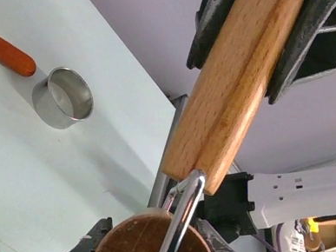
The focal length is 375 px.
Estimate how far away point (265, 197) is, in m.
0.49
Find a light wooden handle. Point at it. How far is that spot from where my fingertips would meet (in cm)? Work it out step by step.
Where the fingertips would meet: pixel (156, 228), depth: about 14.9 cm
Light wooden handle: pixel (233, 76), depth: about 13.2 cm
Ahead = object depth - fingertip depth = 13.2 - 14.9 = -1.7 cm
Right of the fingertips: about 2.7 cm
Down from the fingertips: about -5.5 cm
Straight-line distance = sqrt(ahead^2 + right^2 + down^2) = sqrt((-1.7)^2 + 2.7^2 + (-5.5)^2) = 6.4 cm
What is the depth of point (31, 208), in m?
0.41
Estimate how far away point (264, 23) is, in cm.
13.3
